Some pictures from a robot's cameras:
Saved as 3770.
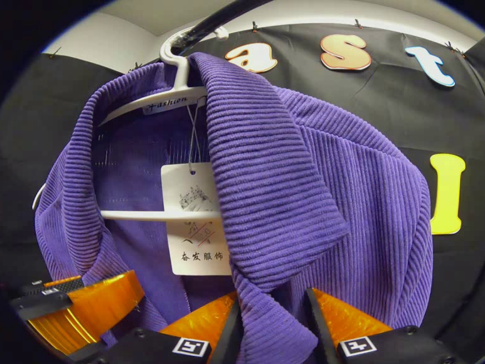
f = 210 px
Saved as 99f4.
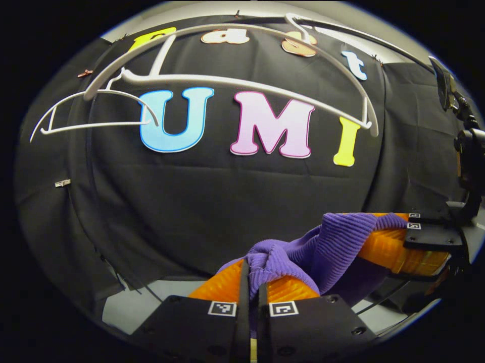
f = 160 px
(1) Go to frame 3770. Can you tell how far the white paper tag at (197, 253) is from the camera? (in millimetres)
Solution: 133
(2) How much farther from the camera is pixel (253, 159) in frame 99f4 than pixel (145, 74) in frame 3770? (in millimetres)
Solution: 494
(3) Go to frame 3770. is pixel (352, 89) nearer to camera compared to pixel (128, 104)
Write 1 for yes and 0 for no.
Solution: 0
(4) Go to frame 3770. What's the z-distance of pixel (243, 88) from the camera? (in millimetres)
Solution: 98
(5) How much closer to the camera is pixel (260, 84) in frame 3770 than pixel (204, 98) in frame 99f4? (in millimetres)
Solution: 461
